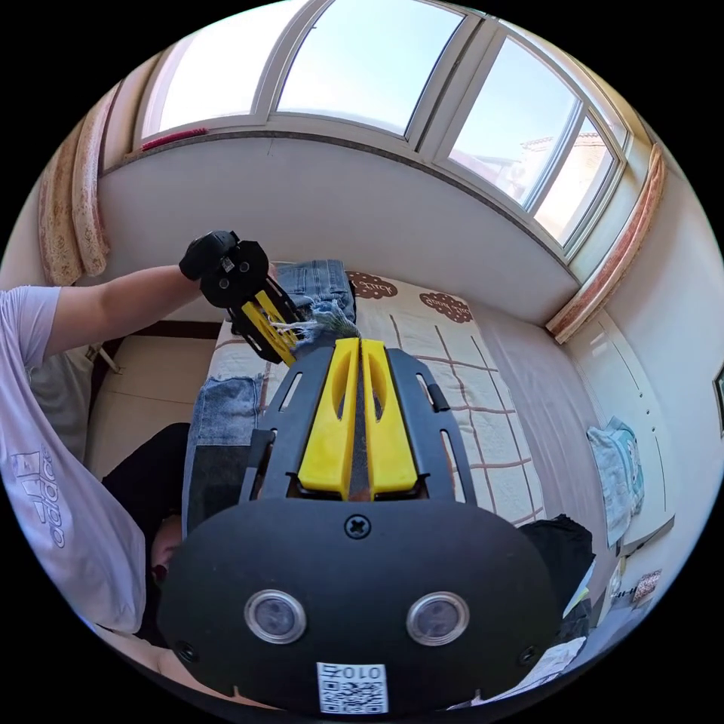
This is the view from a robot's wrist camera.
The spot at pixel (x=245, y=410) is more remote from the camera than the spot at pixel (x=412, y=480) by 11 inches.
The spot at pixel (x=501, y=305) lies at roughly 40 inches from the camera.
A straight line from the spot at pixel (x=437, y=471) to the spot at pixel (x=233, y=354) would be 18 inches long.
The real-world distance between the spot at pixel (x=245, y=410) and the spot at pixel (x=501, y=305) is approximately 50 inches.
